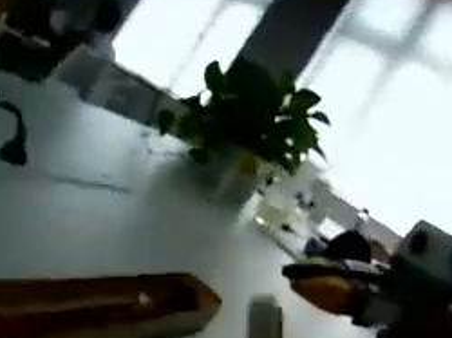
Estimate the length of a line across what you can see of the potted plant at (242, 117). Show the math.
True span ≈ 36.2 cm
Opposite edges: (204, 77), (292, 170)
Span in the image = √((292 - 204)² + (170 - 77)²) = 128 px
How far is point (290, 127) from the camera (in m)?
0.959
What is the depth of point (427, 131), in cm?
233.4
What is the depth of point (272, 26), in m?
2.886
